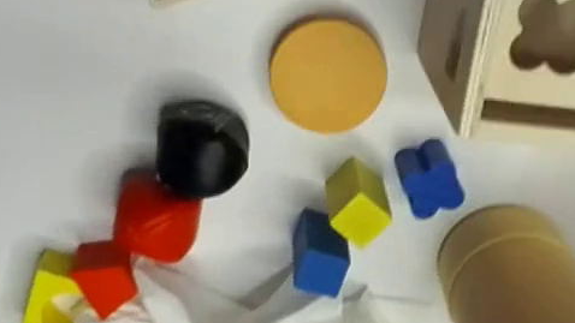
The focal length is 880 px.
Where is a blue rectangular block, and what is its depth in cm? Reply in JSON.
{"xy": [321, 251], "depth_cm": 54.7}
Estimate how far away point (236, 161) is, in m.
0.530
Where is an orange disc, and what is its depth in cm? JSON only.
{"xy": [326, 59], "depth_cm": 52.8}
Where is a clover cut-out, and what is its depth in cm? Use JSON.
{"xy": [556, 23], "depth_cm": 42.7}
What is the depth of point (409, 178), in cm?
55.1
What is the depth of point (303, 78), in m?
0.531
